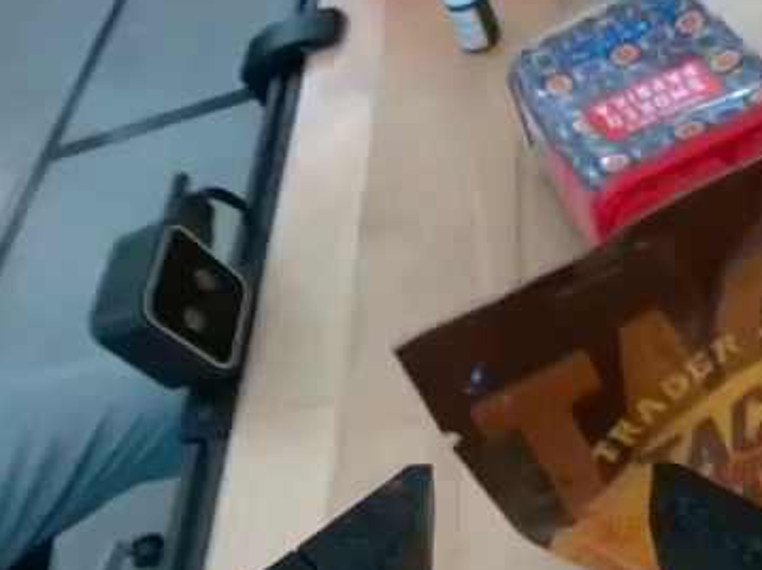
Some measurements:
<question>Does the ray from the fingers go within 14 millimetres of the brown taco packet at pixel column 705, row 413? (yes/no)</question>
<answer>no</answer>
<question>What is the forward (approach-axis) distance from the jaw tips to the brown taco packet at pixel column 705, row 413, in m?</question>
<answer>0.007</answer>
